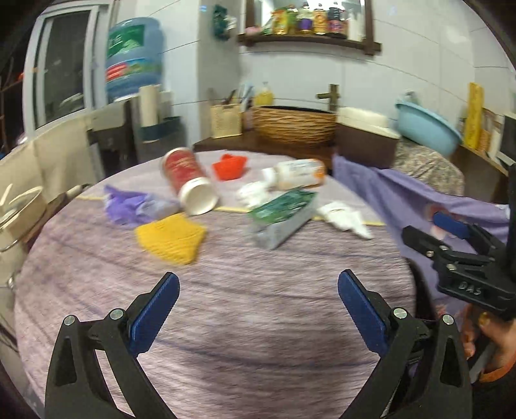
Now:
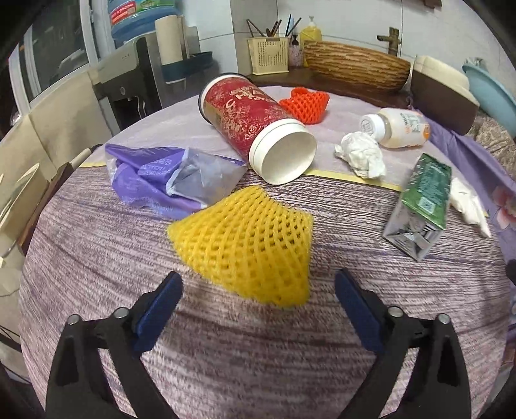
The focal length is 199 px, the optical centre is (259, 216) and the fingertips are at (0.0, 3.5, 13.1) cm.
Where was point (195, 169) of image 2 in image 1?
[152, 203]
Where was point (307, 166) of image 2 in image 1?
[213, 205]
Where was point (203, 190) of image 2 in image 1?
[155, 214]
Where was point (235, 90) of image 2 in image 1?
[177, 160]
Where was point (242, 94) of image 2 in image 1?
[180, 164]
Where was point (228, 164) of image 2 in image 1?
[169, 202]
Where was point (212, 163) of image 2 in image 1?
[160, 201]
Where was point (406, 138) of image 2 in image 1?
[295, 180]
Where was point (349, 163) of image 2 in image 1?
[241, 201]
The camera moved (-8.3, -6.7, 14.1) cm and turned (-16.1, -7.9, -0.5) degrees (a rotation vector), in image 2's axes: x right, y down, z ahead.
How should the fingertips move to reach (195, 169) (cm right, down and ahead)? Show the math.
Match in image 1: (152, 203)
Lens distortion: noticeable, but triangulation still works here
Without the rotation = (152, 203) rotated by (16.1, 7.9, 0.5) degrees = (181, 146)
Disparity in y = 146 - 169 = -23 px
Pixels from centre = 146 - 216 = -70 px
Depth = (focal length * move down - pixels from centre * move ahead) / disparity = (199 * (-6.7) - (-70) * 14.1) / (-23) = (-1333.3 - (-987)) / (-23) = -346.3 / (-23) = 15.1 cm
Right of the camera ~ -5.1 cm
Down from the camera ~ -3.9 cm
Offset = (right, down, depth) - fingertips = (-5.1, -3.9, 15.1) - (0.0, 3.5, 13.1) = (-5.1, -7.4, 2.0) cm
If I closed now, would that point be between the fingertips? no
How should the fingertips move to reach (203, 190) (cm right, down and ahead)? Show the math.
Match in image 1: (155, 214)
Lens distortion: too large to triangulate
Depth ~ 15.6 cm
Right of the camera = (x - centre x) * depth / focal length = (203 - 259) * 15.6 / 199 = -4.4 cm
Down from the camera = (y - centre y) * depth / focal length = (190 - 216) * 15.6 / 199 = -2.0 cm
Offset = (right, down, depth) - fingertips = (-4.4, -2.0, 15.6) - (0.0, 3.5, 13.1) = (-4.4, -5.5, 2.5) cm
If I closed now, would that point be between the fingertips? no
